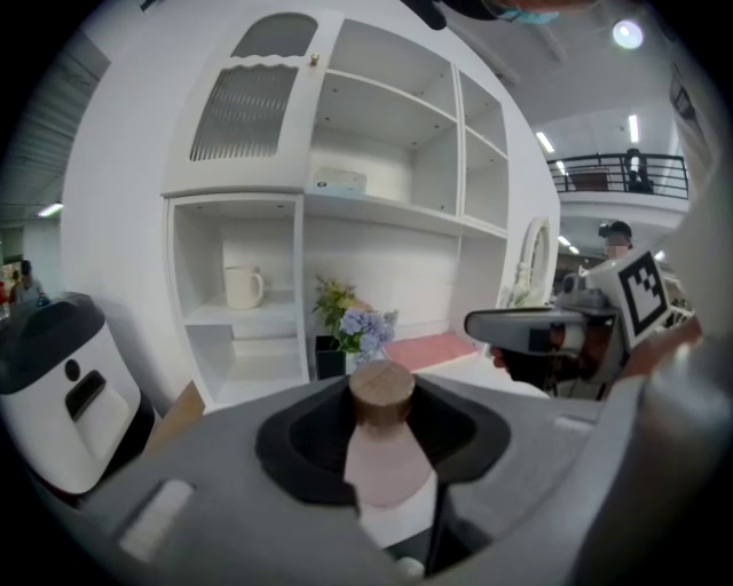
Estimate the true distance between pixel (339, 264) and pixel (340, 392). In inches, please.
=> 22.5 inches
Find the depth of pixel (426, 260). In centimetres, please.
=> 75.8 centimetres
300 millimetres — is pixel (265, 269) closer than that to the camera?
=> No
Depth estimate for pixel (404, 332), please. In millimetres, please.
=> 795 millimetres
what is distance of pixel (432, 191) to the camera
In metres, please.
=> 0.530 metres
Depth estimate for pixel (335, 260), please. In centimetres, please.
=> 61.8 centimetres
